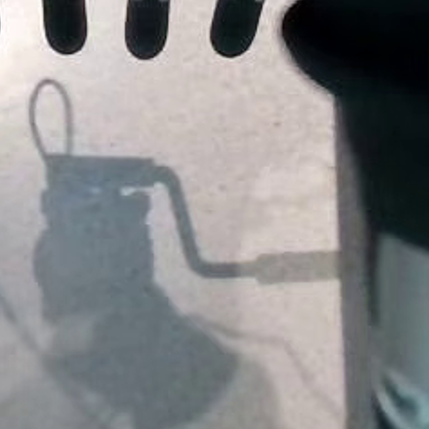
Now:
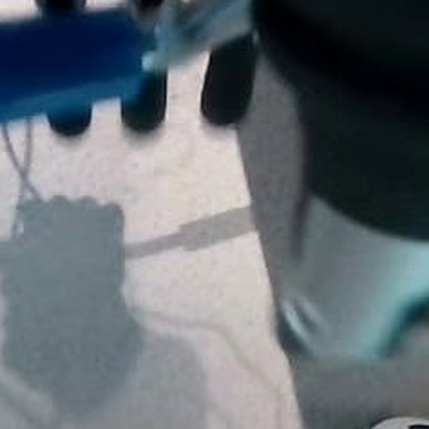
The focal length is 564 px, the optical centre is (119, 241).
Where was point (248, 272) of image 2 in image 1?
[323, 319]
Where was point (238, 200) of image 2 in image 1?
[326, 241]
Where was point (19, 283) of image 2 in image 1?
[84, 283]
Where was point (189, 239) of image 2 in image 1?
[266, 273]
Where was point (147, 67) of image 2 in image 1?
moved
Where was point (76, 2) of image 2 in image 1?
moved
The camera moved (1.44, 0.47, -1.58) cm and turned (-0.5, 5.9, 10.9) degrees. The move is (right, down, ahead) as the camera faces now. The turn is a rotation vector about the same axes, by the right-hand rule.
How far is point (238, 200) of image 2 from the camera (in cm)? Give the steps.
Match in image 1: (326, 241)
Lens distortion: small
Without the rotation = (326, 241) rotated by (0.5, -5.9, -10.9) degrees = (259, 204)
Parallax in x = 259 - 238 = 21 px
Pixels from centre = 259 - 119 = 140 px
Depth = (focal length · move right - pixels from centre · move ahead) / parallax = (564 · 1.44 - 140 · (-1.58)) / 21 = (812.16 - (-221.2)) / 21 = 1033.36 / 21 = 49.2 cm
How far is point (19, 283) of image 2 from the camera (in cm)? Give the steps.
Match in image 1: (84, 283)
Lens distortion: small
Without the rotation = (84, 283) rotated by (0.5, -5.9, -10.9) degrees = (34, 290)
Parallax in x = 34 - 19 = 15 px
Pixels from centre = 34 - 119 = -85 px
Depth = (focal length · move right - pixels from centre · move ahead) / parallax = (564 · 1.44 - (-85) · (-1.58)) / 15 = (812.16 - 134.3) / 15 = 677.86 / 15 = 45.2 cm
